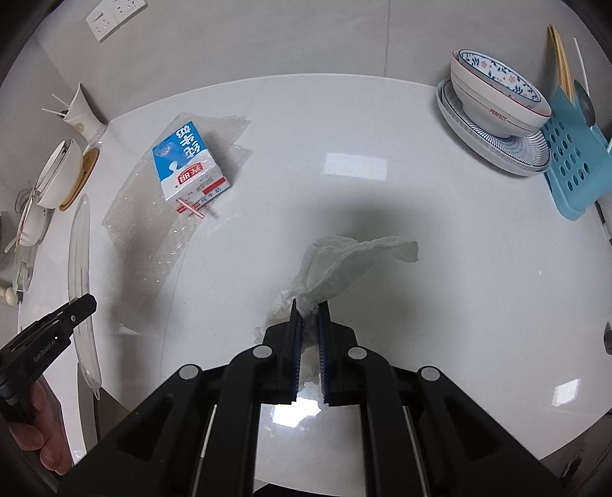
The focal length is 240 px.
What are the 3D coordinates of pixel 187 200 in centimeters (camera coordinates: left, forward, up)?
(12.8, 21.5, 5.0)

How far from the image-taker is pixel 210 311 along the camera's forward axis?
0.201 meters

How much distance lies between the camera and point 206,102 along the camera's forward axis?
12.84 inches

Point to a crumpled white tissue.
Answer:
[344, 260]

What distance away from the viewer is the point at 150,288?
217 millimetres

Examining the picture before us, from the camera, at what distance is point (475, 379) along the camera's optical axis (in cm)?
15.0

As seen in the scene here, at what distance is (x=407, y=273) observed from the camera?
192 mm

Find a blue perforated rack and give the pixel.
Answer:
(574, 161)

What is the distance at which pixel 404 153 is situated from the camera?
0.775 feet

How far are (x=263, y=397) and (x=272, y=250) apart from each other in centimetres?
15.8

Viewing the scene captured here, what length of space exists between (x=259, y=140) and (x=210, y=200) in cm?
9.8

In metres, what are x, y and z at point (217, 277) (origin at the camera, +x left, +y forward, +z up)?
(0.090, 0.212, -0.027)

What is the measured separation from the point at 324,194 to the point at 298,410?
0.200 meters

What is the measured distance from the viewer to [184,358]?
0.615 feet

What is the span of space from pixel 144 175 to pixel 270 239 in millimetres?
241

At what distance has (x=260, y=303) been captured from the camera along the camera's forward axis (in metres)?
0.199

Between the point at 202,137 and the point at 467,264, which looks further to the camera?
the point at 202,137

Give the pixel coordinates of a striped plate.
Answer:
(530, 150)

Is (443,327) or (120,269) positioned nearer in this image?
(443,327)

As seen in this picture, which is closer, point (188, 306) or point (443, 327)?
point (443, 327)
